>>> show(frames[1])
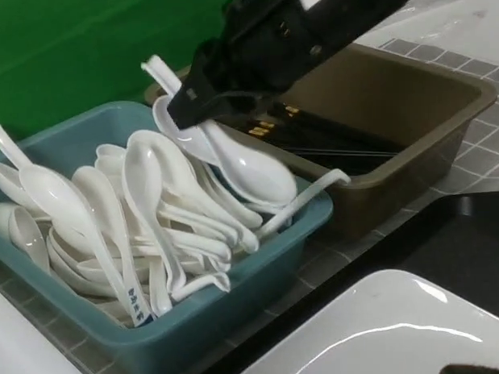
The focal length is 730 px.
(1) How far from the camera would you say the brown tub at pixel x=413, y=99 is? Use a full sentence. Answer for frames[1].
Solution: The range from the camera to the brown tub at pixel x=413, y=99 is 78 centimetres.
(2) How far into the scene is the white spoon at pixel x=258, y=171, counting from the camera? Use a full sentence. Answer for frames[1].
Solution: In camera coordinates, the white spoon at pixel x=258, y=171 has a depth of 63 centimetres.
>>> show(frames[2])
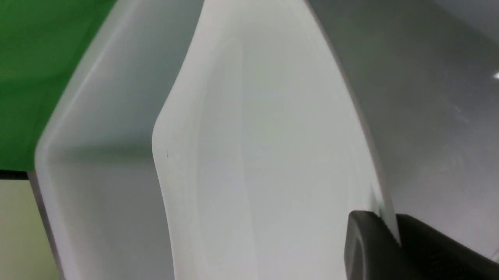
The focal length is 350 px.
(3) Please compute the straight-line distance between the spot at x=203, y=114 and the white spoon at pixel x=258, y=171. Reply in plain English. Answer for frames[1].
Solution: Straight-line distance, the spot at x=203, y=114 to the white spoon at pixel x=258, y=171: 14 centimetres.
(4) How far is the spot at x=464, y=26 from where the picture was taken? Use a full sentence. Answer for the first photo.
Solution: Relative to the camera, the spot at x=464, y=26 sits at a depth of 107 centimetres.
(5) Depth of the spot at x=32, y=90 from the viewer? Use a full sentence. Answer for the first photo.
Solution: The camera's distance to the spot at x=32, y=90 comes out to 70 centimetres.
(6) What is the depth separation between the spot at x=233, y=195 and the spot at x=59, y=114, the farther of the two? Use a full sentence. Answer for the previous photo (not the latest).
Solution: Subtracting the depth of the spot at x=233, y=195 from that of the spot at x=59, y=114 gives 10 centimetres.
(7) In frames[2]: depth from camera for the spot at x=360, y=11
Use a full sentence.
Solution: The depth of the spot at x=360, y=11 is 33 centimetres.
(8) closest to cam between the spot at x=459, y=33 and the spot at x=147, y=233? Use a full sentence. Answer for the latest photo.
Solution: Of the spot at x=459, y=33 and the spot at x=147, y=233, the camera is closer to the spot at x=459, y=33.
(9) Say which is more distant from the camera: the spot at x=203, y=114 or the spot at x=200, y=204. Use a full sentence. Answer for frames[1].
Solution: Ranking the spot at x=203, y=114 and the spot at x=200, y=204 by depth, the farther comes out as the spot at x=200, y=204.
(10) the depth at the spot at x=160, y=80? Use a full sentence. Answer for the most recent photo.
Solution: The z-distance from the camera to the spot at x=160, y=80 is 38 centimetres.
